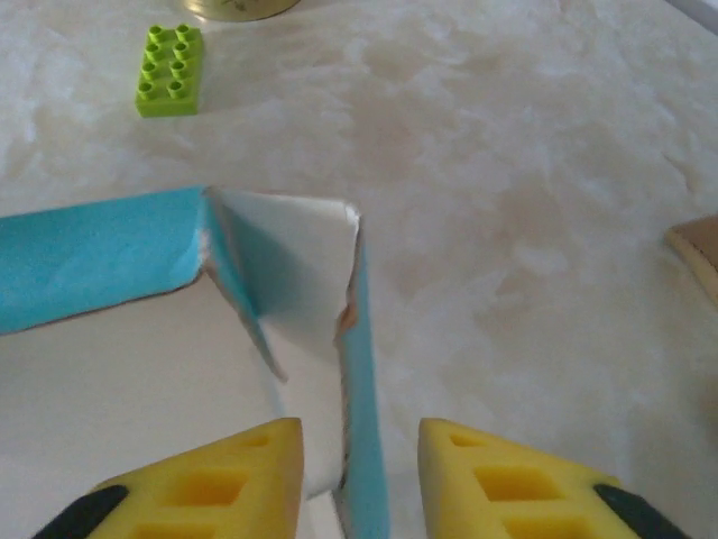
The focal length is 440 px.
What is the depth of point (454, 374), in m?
0.188
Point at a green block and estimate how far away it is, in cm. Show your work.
Position in the image: (168, 87)
Endpoints: (141, 68), (199, 73)
Size in pixels = √((199 − 141)² + (73 − 68)²) = 58 px
Physical size ≈ 3.2 cm
Distance = focal length × physical size ÷ size in pixels = 440 × 3.2 ÷ 58 = 24.3 cm
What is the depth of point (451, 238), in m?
0.218
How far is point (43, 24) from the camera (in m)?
0.281
